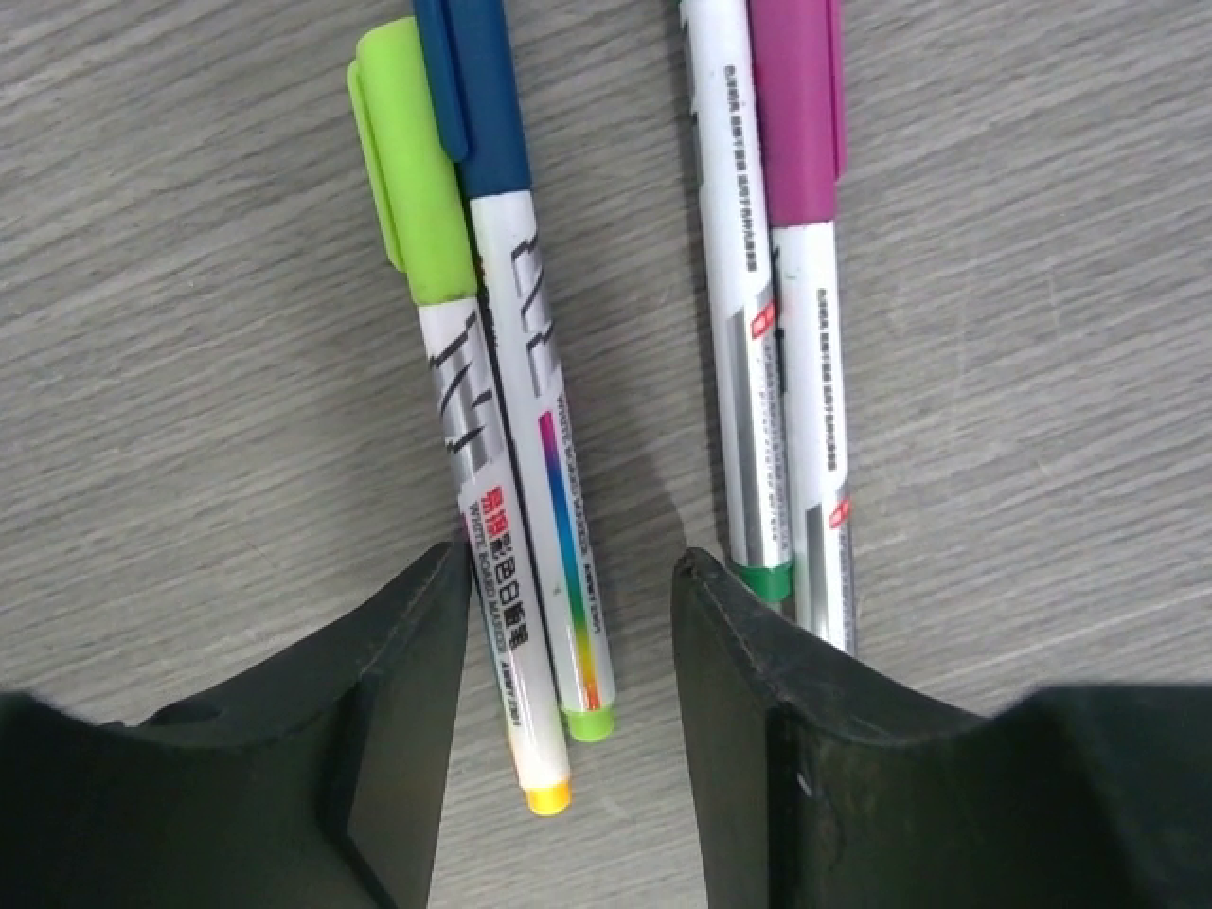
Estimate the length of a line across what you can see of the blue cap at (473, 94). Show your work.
Physical size ≈ 1.2 cm
Edges: (434, 101), (516, 87)
Size in the image = √((516 − 434)² + (101 − 87)²) = 83 px
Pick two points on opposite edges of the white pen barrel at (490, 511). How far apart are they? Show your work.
Physical size ≈ 9.2 cm
Edges: (447, 304), (549, 788)
Size in the image = √((549 − 447)² + (788 − 304)²) = 495 px
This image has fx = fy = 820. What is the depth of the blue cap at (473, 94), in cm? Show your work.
Depth = focal length × physical size / size in the image = 820 × 1.2 / 83 = 11.9 cm
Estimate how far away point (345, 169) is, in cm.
13.4
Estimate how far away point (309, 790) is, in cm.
6.2
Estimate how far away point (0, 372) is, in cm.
14.3
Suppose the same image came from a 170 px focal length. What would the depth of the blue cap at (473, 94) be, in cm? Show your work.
Depth = focal length × physical size / size in the image = 170 × 1.2 / 83 = 2.5 cm
